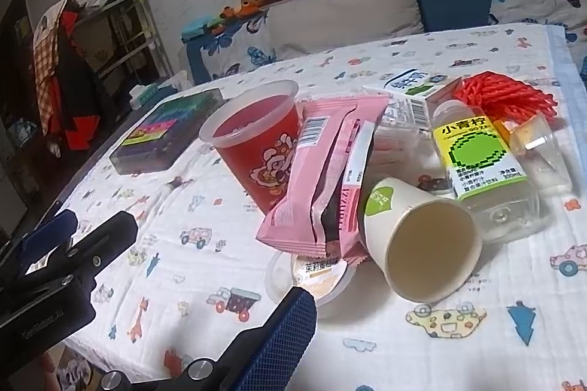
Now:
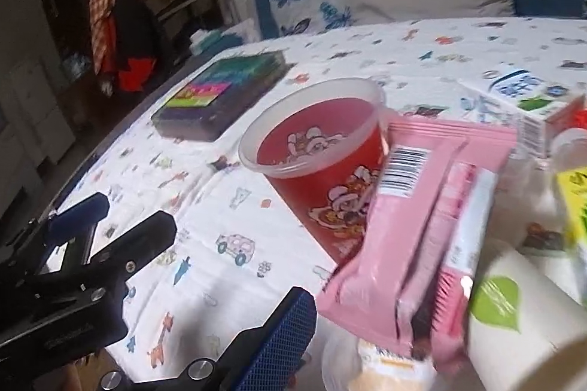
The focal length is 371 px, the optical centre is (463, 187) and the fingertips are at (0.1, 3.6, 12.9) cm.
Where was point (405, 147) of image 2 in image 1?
[313, 118]
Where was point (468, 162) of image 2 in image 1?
[355, 118]
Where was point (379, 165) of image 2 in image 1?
[297, 134]
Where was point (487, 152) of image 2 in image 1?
[368, 111]
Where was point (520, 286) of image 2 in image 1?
[395, 189]
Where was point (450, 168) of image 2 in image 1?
[343, 123]
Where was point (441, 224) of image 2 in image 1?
[338, 158]
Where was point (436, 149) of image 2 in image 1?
[334, 114]
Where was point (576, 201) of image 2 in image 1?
[446, 144]
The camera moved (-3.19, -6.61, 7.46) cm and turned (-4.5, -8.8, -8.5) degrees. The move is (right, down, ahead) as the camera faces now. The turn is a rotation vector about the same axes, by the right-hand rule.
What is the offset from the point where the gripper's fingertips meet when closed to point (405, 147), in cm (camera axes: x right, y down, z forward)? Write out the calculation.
Same point in image 1: (313, 118)
Lens distortion: too large to triangulate
Depth by eye ≈ 19.7 cm
Right of the camera = (x - centre x) · depth / focal length = (405 - 463) · 19.7 / 371 = -3.1 cm
Down from the camera = (y - centre y) · depth / focal length = (147 - 187) · 19.7 / 371 = -2.1 cm
From the fingertips = (right, down, depth) - fingertips = (-3.1, -2.1, 19.7) - (0.1, 3.6, 12.9) = (-3.2, -5.7, 6.8) cm
Between the fingers? no
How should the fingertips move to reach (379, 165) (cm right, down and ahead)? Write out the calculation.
Same point in image 1: (297, 134)
Lens distortion: too large to triangulate
Depth by eye ≈ 20.3 cm
Right of the camera = (x - centre x) · depth / focal length = (379 - 463) · 20.3 / 371 = -4.6 cm
Down from the camera = (y - centre y) · depth / focal length = (165 - 187) · 20.3 / 371 = -1.2 cm
From the fingertips = (right, down, depth) - fingertips = (-4.6, -1.2, 20.3) - (0.1, 3.6, 12.9) = (-4.7, -4.8, 7.4) cm
Between the fingers? no
